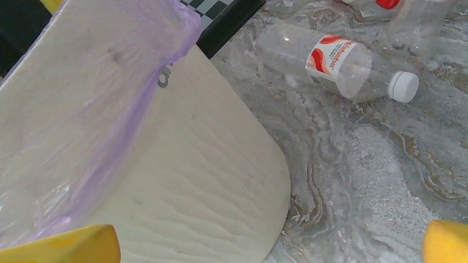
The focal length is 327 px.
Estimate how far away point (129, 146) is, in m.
0.188
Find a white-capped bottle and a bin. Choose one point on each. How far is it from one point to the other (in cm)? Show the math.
White-capped bottle: at (350, 69), depth ≈ 36.4 cm
Bin: at (166, 191), depth ≈ 22.1 cm
Difference in the image plane ≈ 19.1 cm
Depth difference = 36.4 − 22.1 = 14.3 cm
Straight-line distance = √(difference in the image plane² + depth difference²) = √(19.1² + 14.3²) = 23.9 cm
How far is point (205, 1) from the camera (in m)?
0.647
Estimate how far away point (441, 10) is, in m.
0.390
